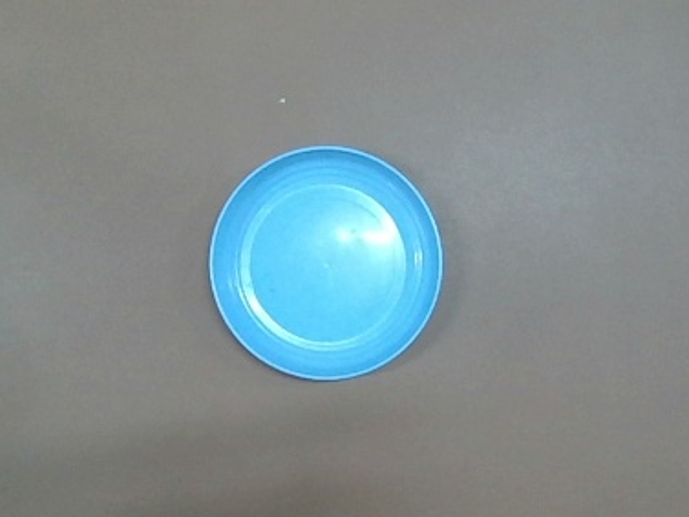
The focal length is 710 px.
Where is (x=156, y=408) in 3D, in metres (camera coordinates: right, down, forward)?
(-0.167, 0.134, 0.628)

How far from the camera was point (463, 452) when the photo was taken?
610mm

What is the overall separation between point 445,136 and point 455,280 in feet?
0.41

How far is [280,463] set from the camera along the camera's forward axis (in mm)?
620

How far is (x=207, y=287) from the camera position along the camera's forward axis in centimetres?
63.0

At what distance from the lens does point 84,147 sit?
64.1 cm

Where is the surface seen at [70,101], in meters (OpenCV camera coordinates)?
(-0.241, -0.137, 0.643)

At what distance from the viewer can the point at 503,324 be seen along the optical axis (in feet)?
2.01

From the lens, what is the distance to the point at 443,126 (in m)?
0.62

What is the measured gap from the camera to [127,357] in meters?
0.63

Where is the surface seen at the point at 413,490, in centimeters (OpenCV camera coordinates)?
(6.2, 20.6, 61.2)

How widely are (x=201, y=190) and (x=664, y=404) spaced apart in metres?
0.45

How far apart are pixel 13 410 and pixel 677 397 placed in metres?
0.59

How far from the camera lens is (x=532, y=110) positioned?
0.62 meters

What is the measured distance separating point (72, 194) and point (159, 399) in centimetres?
19.7

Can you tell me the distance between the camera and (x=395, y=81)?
0.63 metres

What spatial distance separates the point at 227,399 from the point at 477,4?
0.41 meters

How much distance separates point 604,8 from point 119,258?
476 mm
